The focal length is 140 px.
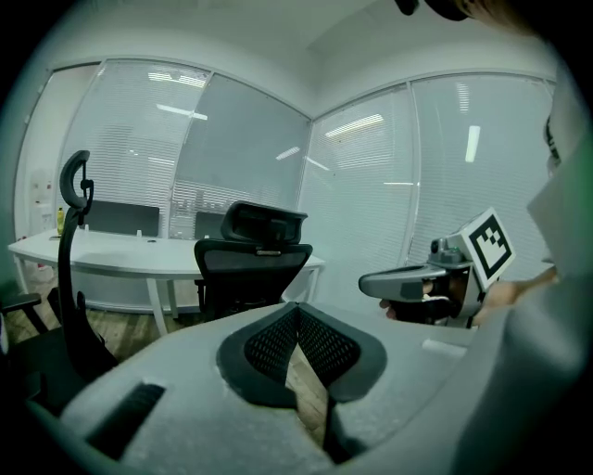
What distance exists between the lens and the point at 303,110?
1452 mm

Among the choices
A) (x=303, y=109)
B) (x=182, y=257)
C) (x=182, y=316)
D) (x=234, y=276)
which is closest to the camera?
(x=234, y=276)

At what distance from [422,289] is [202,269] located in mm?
650

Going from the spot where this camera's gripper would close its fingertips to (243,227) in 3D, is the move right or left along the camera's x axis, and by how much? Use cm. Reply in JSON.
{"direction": "left", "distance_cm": 20.8}

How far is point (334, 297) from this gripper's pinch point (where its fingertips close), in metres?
1.205

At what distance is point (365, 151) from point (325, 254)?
0.979 meters

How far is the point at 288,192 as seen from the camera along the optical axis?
1.583 m

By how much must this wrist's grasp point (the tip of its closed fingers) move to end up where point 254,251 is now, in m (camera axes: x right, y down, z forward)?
(-0.165, 0.015, 0.393)

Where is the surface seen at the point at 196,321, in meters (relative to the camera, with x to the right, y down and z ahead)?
(-0.980, 0.866, 1.069)

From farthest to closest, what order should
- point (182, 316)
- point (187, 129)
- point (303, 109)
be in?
1. point (303, 109)
2. point (182, 316)
3. point (187, 129)

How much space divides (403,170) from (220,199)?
1.489 metres

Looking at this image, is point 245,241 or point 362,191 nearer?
point 245,241

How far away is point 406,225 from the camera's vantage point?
0.772 m

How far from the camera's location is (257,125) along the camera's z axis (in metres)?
1.200

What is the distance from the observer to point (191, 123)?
33.38 inches

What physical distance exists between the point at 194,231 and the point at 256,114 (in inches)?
51.55

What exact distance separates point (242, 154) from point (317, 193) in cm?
84.5

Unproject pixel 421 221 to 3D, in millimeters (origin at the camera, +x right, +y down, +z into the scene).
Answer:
(775, -76, 702)

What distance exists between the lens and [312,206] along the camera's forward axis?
57.68 inches

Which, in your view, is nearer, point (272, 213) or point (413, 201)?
point (272, 213)

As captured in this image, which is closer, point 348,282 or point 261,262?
point 261,262

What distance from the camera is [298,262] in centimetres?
69.6

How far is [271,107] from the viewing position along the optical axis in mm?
1228

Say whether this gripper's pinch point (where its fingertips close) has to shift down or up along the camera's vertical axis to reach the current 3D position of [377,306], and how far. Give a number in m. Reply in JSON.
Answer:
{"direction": "down", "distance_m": 0.470}

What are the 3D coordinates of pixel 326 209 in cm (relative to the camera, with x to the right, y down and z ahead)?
(28.7, -23.3, 131.2)

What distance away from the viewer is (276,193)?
149.1 centimetres

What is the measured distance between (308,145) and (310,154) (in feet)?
0.538
